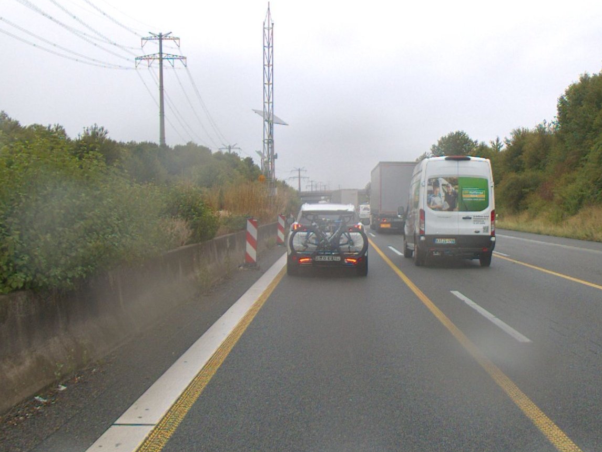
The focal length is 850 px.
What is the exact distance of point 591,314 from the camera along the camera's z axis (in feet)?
39.7

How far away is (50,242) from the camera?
23.1ft

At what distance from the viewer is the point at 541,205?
68.6 meters

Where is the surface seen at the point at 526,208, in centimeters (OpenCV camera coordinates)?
(2058, -154, 7633)

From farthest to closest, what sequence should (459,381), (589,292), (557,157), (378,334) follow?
(557,157) → (589,292) → (378,334) → (459,381)

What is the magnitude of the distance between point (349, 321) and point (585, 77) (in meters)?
67.1

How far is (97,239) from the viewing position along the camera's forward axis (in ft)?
28.0

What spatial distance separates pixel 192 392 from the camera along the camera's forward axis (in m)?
7.14

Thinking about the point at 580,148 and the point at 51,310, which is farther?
the point at 580,148

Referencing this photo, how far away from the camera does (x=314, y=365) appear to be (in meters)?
8.25

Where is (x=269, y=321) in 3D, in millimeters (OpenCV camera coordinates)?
(-420, 1218, 11505)

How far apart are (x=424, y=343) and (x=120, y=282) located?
11.7ft

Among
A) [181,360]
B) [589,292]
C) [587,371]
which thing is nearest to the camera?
[587,371]

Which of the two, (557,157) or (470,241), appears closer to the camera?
(470,241)

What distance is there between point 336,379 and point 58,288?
2.53 meters

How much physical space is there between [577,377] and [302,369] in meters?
2.56

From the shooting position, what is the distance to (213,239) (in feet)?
58.3

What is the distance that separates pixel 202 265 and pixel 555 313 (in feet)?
20.4

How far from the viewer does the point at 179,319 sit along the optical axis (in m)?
11.5

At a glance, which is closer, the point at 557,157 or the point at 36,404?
the point at 36,404

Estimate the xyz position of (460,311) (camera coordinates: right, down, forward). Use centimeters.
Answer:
(236, 121, 1249)

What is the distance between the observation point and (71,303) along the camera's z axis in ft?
26.9

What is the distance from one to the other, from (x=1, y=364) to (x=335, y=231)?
12.1 m
